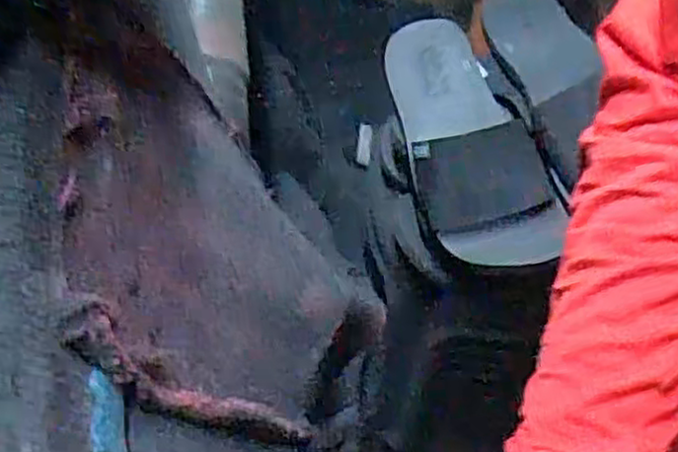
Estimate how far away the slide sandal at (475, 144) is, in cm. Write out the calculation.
Endpoints: (408, 24), (520, 268)
True span ≈ 24.2 cm
Span in the image = √((520 - 408)² + (268 - 24)²) = 268 px
Focal length ≈ 740 px
Depth = focal length × true span / span in the image = 740 × 24.2 / 268 = 66.8 cm
